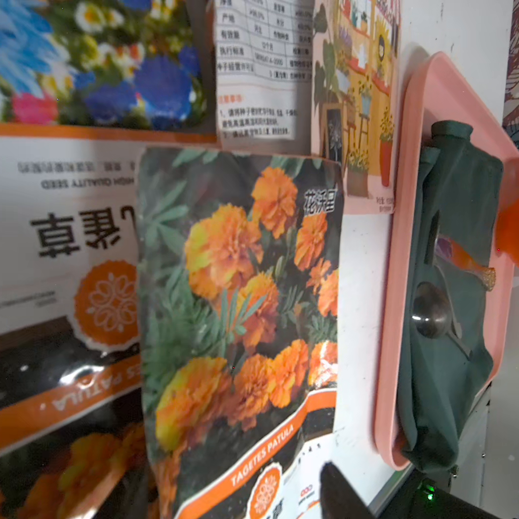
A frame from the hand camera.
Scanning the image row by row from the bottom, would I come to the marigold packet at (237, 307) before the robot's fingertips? No.
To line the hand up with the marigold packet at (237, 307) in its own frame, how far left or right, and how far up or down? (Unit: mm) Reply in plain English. The in-plane displacement from the gripper axis to the marigold packet at (237, 307) amounts to 1 mm to the right and 33 mm up.
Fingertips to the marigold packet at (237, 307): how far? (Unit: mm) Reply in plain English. The marigold packet at (237, 307) sits 47 mm from the gripper's fingertips.
